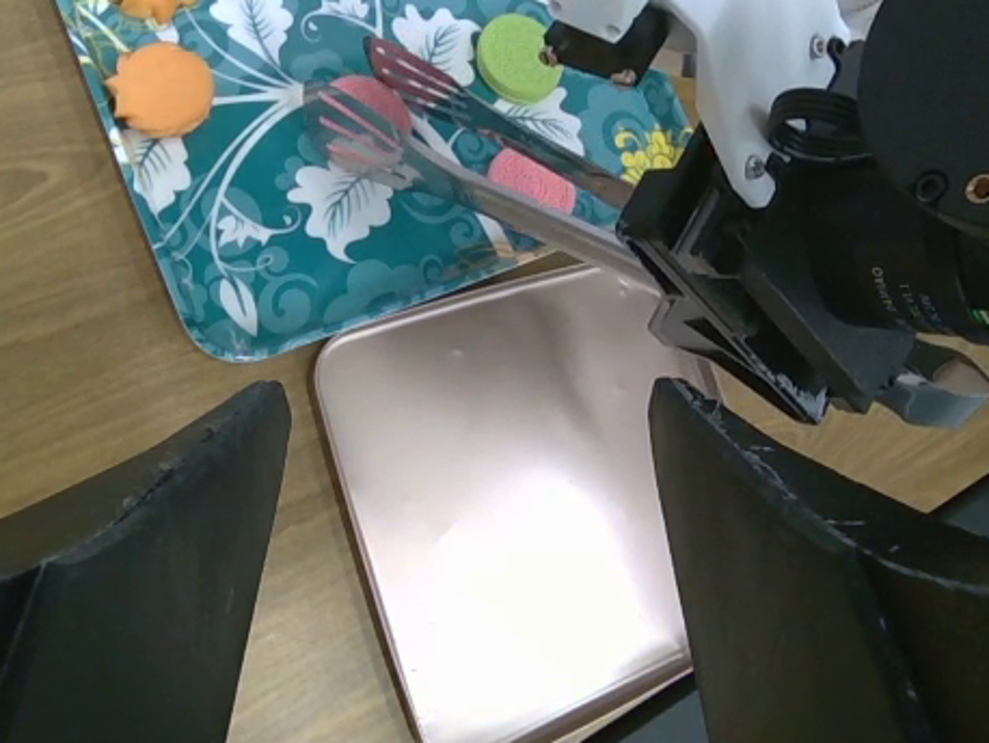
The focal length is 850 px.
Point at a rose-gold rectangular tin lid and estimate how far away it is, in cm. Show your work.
Pixel: (512, 532)
Edge pixels: (484, 293), (600, 713)
Size in the image = √((600 - 484)² + (713 - 293)²) = 436 px
Real size ≈ 18.9 cm
Distance = focal length · real size / size in the image = 850 · 18.9 / 436 = 36.8 cm
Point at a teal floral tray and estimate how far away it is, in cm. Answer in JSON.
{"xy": [234, 208], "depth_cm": 34.9}
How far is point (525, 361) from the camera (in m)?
0.384
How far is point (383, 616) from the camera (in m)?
0.332
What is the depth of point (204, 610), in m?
0.105
